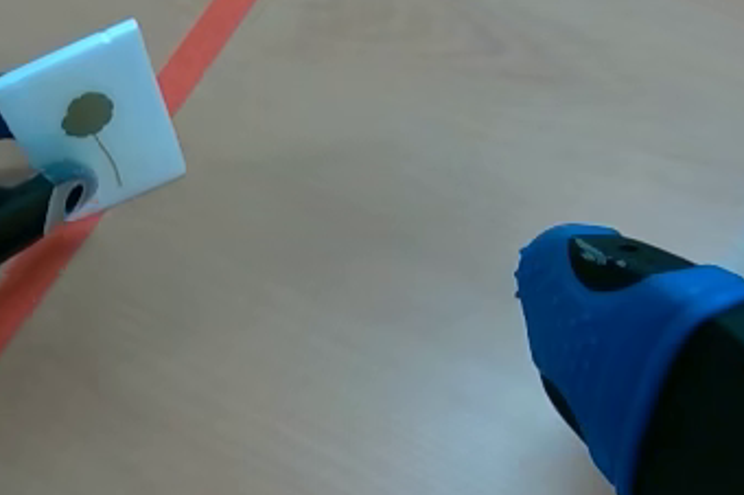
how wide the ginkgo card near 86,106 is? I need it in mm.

56mm

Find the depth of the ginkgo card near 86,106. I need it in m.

0.318m

